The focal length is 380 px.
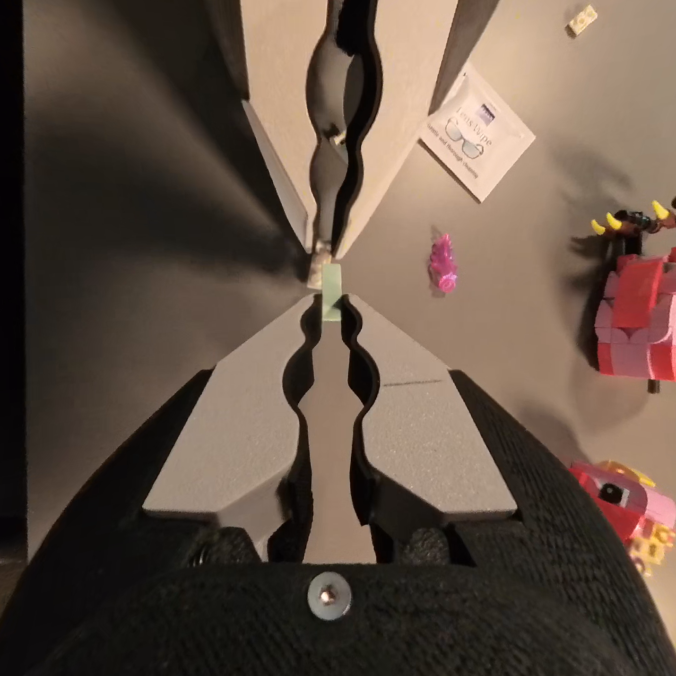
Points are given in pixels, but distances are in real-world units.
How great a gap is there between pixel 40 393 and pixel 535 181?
0.251m

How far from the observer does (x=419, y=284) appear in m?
0.186

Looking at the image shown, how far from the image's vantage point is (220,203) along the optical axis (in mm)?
166

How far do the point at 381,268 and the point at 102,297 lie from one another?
121 mm

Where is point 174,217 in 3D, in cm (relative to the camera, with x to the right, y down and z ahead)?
(-7.0, -5.2, 16.1)

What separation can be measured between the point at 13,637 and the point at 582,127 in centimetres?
28.5

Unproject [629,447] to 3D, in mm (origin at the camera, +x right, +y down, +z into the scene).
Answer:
(158, 59, 209)

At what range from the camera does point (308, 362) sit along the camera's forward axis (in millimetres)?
109

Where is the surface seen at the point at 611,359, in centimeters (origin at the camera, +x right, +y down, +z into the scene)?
(13.8, 1.0, 19.4)

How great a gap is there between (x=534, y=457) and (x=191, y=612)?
0.063 metres

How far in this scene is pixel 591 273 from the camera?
0.208m

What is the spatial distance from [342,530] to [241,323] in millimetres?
103

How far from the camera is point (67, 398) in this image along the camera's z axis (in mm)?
150

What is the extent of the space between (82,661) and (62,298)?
0.144 meters

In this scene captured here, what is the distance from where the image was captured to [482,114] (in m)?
0.195

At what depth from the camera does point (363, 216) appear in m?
0.152

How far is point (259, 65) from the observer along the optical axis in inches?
4.43

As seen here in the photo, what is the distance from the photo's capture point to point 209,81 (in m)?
0.167
